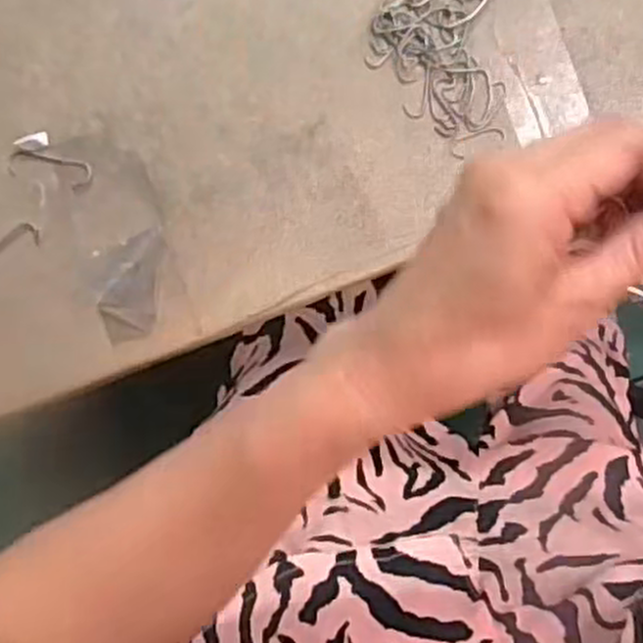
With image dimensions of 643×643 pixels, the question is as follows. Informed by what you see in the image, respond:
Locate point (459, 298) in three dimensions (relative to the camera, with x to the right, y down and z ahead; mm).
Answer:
(42, -8, 230)

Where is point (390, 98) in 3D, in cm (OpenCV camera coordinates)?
(4.0, -12.8, 43.2)

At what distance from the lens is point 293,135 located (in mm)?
436

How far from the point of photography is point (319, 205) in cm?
43.3

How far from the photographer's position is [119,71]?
443mm

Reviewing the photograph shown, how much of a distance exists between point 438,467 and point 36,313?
0.947ft

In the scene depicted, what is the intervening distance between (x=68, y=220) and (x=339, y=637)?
0.260m

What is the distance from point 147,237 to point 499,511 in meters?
0.288

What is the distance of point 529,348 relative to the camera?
9.39 inches

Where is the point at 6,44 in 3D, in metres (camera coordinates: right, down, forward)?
(-0.177, -0.159, 0.448)

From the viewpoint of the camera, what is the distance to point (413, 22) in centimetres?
42.7

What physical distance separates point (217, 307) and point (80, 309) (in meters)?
0.073

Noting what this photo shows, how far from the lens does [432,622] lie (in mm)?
388

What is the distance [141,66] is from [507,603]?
35.1 cm

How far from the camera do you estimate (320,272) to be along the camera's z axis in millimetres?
432

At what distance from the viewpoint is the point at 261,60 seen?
436 millimetres

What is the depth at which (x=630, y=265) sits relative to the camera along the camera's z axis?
0.233 meters

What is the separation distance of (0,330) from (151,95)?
0.152m
